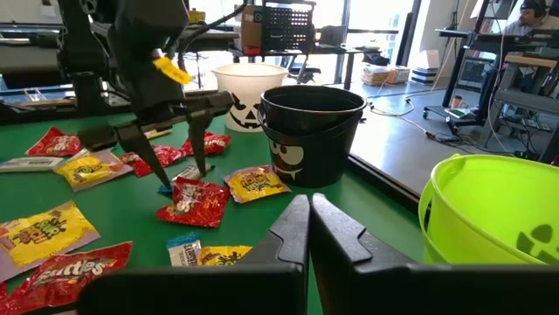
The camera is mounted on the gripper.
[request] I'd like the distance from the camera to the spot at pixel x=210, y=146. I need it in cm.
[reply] I'd say 48.4 cm.
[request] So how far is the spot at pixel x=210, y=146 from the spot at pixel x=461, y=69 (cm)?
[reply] Roughly 388.0 cm in a straight line.
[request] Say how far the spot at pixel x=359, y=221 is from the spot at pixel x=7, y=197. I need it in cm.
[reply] My estimate is 43.5 cm.
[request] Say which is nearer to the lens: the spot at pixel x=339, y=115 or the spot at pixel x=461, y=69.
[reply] Looks like the spot at pixel x=339, y=115.
